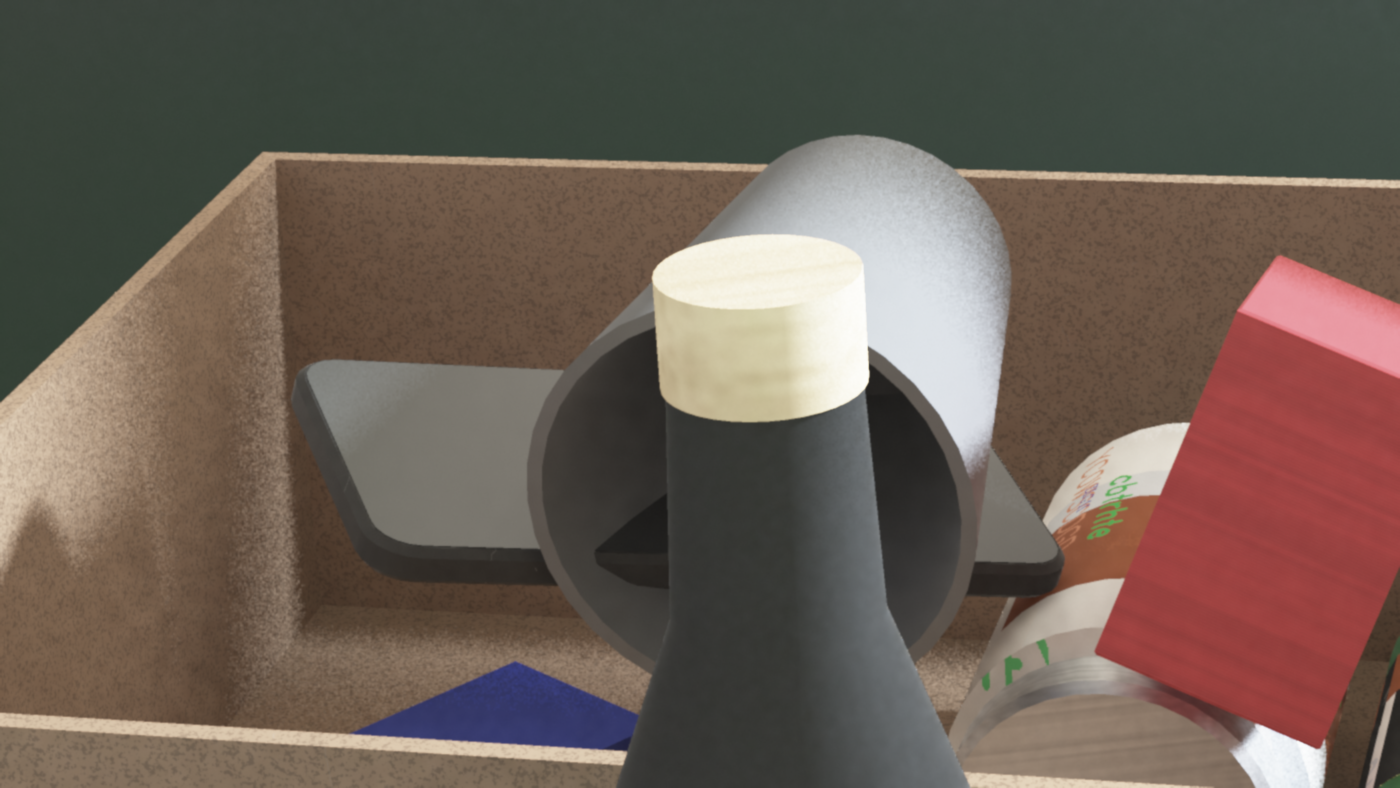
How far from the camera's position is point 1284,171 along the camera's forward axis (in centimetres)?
141.0

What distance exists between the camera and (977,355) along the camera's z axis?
0.830 m

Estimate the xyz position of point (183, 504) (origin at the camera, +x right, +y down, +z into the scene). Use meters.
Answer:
(-0.117, 0.025, 0.970)

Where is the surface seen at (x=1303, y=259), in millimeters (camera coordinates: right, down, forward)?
(136, -30, 963)

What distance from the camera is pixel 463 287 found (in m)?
1.019

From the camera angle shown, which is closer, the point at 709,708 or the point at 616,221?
the point at 709,708

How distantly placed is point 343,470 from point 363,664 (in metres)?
0.197

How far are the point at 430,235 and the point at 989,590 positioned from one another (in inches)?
8.17

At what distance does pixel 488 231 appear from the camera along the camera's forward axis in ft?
3.320

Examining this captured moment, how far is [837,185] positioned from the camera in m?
0.854

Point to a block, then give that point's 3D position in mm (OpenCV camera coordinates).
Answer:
[1275,512], at (103, 21, 764)

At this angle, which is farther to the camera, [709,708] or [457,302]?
[457,302]

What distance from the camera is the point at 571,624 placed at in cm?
104.3

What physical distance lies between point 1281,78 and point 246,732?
73.4 centimetres

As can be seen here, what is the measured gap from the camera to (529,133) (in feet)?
4.629

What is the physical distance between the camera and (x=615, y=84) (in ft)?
4.606

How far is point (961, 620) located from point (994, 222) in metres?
0.162
